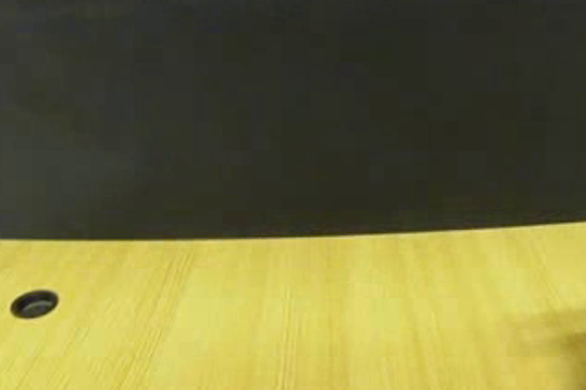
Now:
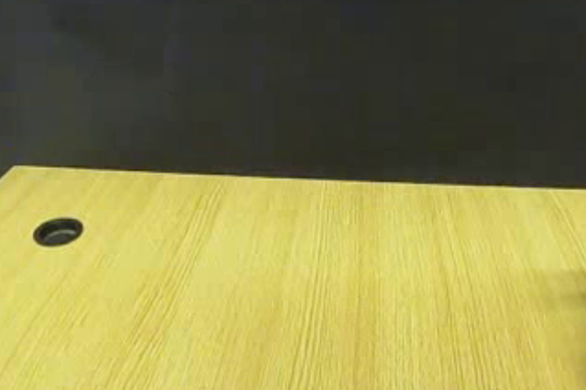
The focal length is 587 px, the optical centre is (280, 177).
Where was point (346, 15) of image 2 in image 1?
[296, 75]
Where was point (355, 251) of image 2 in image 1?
[325, 305]
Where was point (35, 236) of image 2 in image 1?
[13, 309]
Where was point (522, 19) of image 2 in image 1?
[470, 64]
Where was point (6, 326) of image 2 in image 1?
out of view
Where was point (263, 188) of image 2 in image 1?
[232, 248]
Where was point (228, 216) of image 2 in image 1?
[199, 278]
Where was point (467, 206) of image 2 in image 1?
[434, 252]
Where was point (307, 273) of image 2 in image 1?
[279, 330]
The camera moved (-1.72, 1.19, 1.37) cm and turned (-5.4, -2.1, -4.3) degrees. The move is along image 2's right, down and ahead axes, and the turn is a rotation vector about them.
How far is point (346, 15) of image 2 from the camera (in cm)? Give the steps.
Same point in image 1: (296, 75)
Lens distortion: too large to triangulate
Estimated depth ≈ 57.5 cm
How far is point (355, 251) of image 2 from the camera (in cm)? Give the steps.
Same point in image 1: (325, 305)
Lens distortion: too large to triangulate
Estimated depth ≈ 57.6 cm
